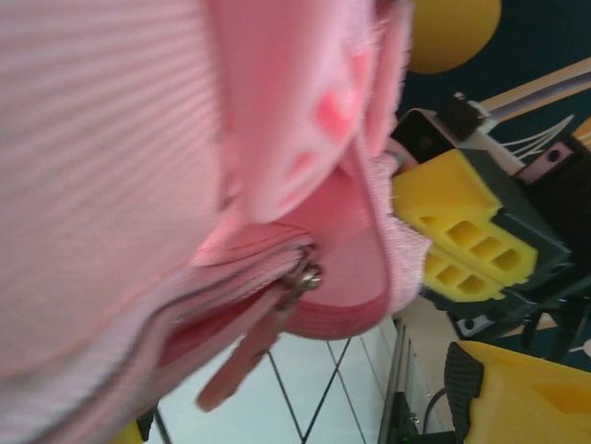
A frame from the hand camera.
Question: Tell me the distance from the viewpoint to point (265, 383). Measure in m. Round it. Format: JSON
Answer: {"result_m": 0.24}

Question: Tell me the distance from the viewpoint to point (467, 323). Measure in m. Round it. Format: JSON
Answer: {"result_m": 0.19}

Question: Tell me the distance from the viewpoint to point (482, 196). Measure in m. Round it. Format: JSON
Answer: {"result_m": 0.13}

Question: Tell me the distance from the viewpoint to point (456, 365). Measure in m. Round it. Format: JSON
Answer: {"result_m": 0.09}

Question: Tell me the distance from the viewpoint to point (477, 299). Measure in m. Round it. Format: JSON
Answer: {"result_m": 0.16}

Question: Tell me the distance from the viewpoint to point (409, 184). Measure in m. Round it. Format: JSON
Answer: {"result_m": 0.14}

